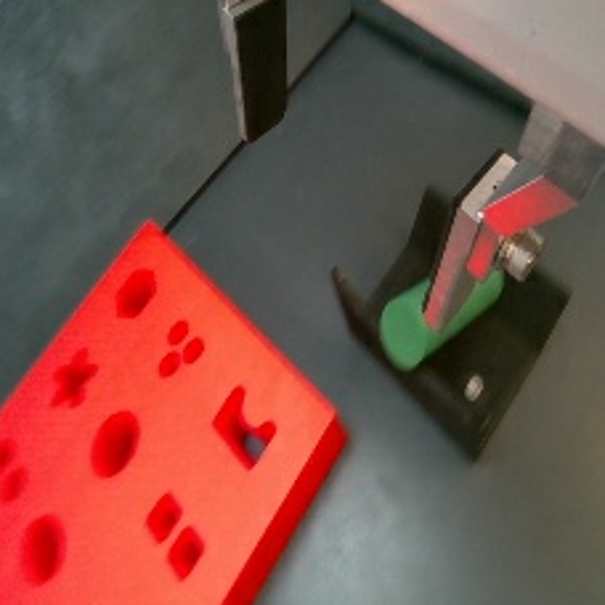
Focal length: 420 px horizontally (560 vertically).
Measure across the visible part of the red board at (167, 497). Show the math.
Physical size: about 23.5 cm
Edges: (22, 385), (265, 574)
Size in pixels = sqrt((265 - 22)^2 + (574 - 385)^2) = 308 px
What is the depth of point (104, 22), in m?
0.396
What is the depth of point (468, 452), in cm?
27.4
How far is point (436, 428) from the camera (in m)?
0.300
